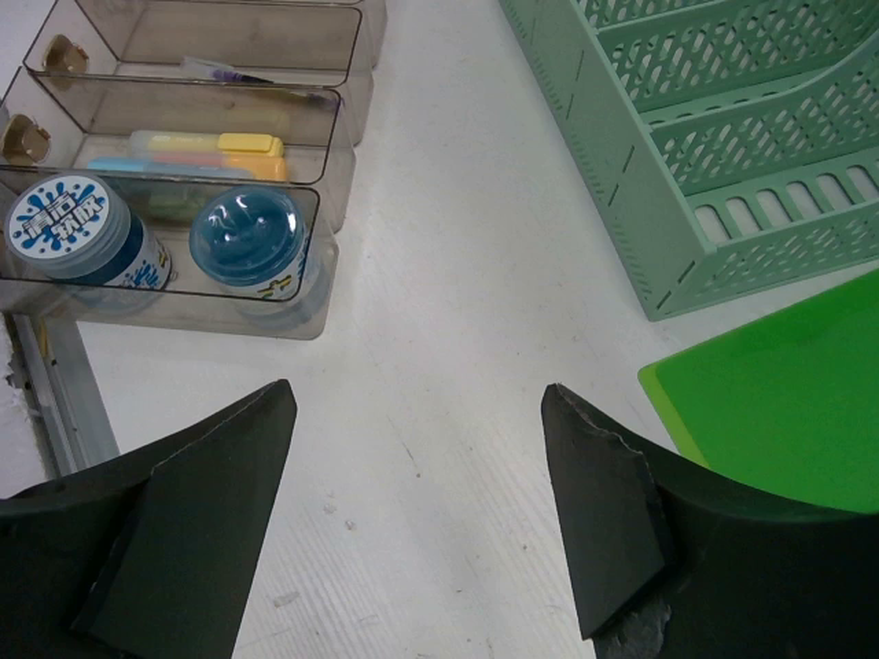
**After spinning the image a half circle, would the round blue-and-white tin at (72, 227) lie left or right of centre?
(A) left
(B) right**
B

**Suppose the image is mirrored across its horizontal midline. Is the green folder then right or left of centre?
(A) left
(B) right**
B

